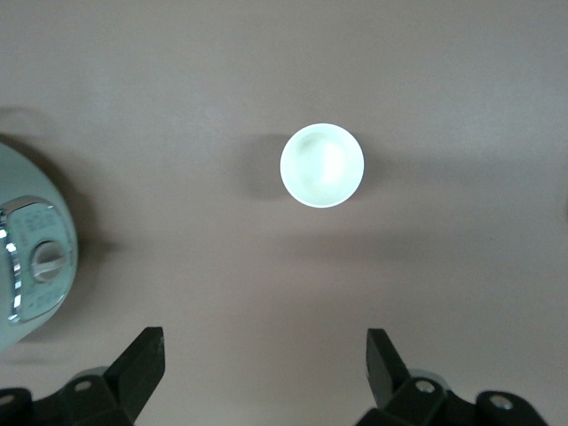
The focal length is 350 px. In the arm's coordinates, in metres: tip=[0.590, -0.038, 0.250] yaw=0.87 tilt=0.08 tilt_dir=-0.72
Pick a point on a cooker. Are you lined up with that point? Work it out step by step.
Cooker: pixel (30, 256)
Spot straight below the gripper: (278, 233)
Gap right in the image ≈ -0.224 m
Gap up in the image ≈ 0.006 m (measured parallel to the ground, though from here the point appears below the landing spot)
Image right, in the arm's axes = (cos(yaw), sin(yaw)) = (cos(0.87), sin(0.87)) = (0.645, 0.764)
Image up, in the arm's axes = (-sin(yaw), cos(yaw)) = (-0.764, 0.645)
Move = gap right · image right + gap up · image up = -0.224 · (0.645, 0.764) + 0.006 · (-0.764, 0.645) = (-0.149, -0.167) m
Goal = tip + move = (0.590, -0.038) + (-0.149, -0.167) = (0.441, -0.205) m
Distance to move = √((-0.149)² + (-0.167)²) = 0.224 m
Lined up (within 0.02 m)? 0.224 ≥ 0.02, so no
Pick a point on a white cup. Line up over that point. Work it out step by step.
White cup: pixel (322, 167)
Spot straight below the gripper: (278, 233)
Gap right in the image ≈ 0.053 m
Gap up in the image ≈ 0.076 m
Image right, in the arm's axes = (cos(yaw), sin(yaw)) = (cos(0.87), sin(0.87)) = (0.645, 0.764)
Image up, in the arm's axes = (-sin(yaw), cos(yaw)) = (-0.764, 0.645)
Move = gap right · image right + gap up · image up = 0.053 · (0.645, 0.764) + 0.076 · (-0.764, 0.645) = (-0.024, 0.090) m
Goal = tip + move = (0.590, -0.038) + (-0.024, 0.090) = (0.566, 0.052) m
Distance to move = √((-0.024)² + 0.090²) = 0.093 m
Lined up before moving (within 0.02 m)? 0.093 ≥ 0.02, so no
